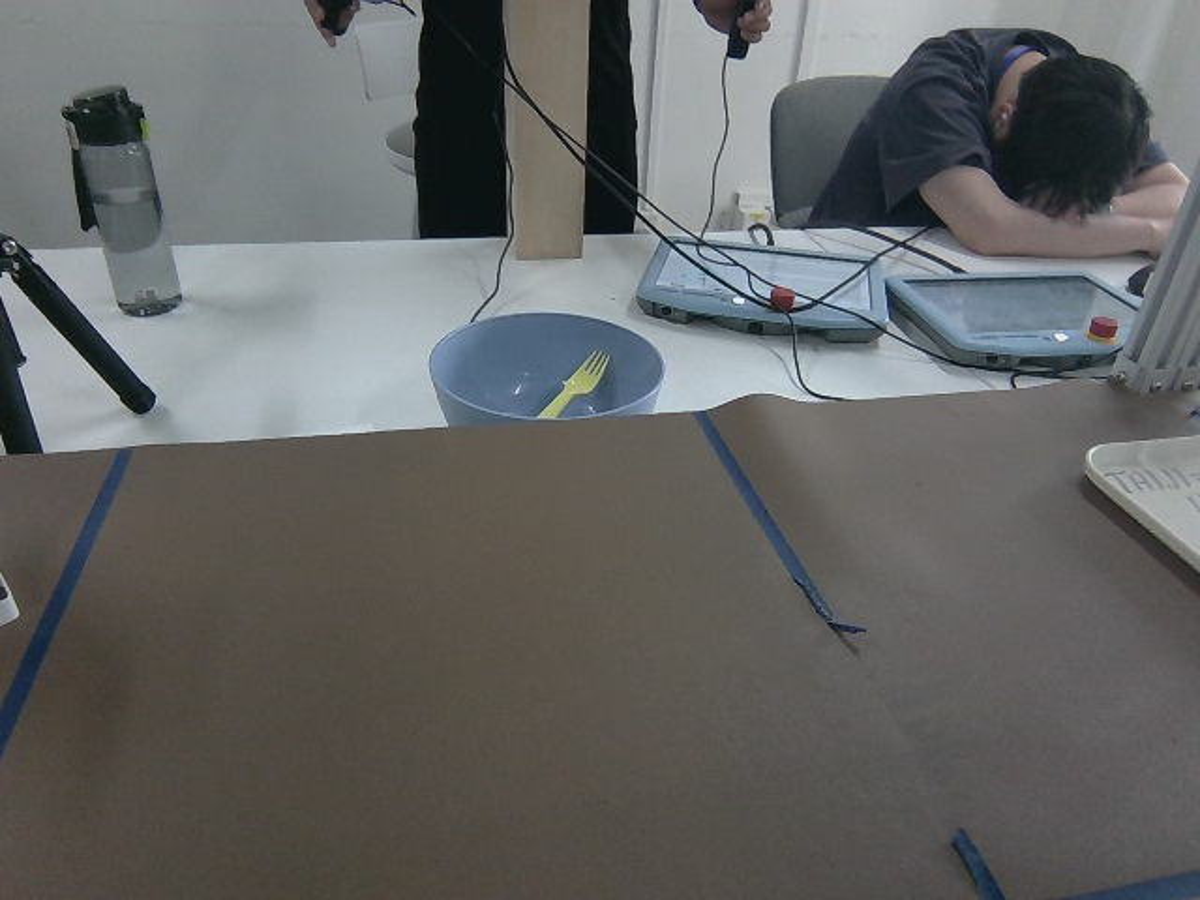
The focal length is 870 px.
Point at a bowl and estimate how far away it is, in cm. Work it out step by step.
Position in the image: (501, 366)
Endpoints: (430, 373), (660, 359)
Span in the image = sqrt((660 - 430)**2 + (373 - 359)**2) = 230 px
Real span ~ 19.3 cm
Depth = focal length * real span / span in the image = 870 * 19.3 / 230 = 73.0 cm
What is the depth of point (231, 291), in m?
1.038
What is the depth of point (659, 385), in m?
0.697
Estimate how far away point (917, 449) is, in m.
0.626
